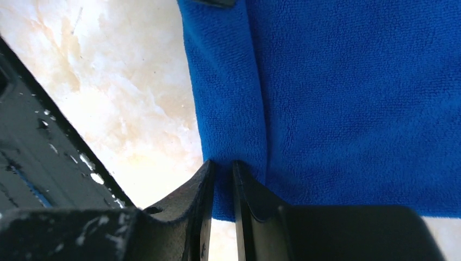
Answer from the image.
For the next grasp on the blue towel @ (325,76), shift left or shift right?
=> Right.
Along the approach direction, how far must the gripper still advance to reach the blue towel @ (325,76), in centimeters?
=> 2.0 centimeters.
